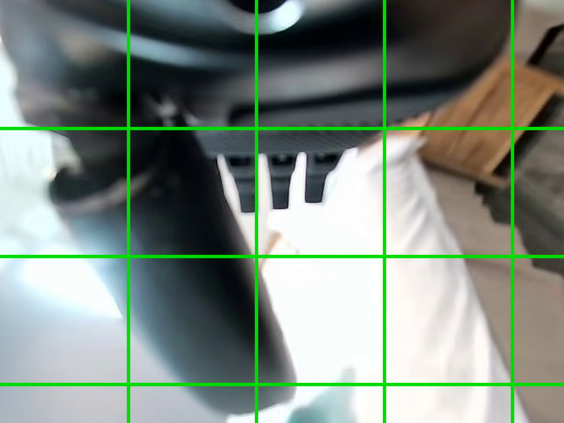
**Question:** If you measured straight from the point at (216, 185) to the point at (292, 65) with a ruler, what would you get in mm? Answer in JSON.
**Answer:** {"answer_mm": 32}

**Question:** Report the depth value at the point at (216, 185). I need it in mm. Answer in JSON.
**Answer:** {"answer_mm": 67}

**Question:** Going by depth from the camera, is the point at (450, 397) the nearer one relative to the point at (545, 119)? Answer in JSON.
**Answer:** {"answer": true}

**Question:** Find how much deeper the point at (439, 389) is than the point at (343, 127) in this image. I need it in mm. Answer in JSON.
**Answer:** {"answer_mm": 225}

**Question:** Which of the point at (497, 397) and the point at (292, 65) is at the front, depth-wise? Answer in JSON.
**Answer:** {"answer": "point at (292, 65)"}

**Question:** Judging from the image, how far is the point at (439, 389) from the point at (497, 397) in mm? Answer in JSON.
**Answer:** {"answer_mm": 53}

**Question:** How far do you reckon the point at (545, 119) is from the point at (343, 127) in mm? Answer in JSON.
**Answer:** {"answer_mm": 1516}

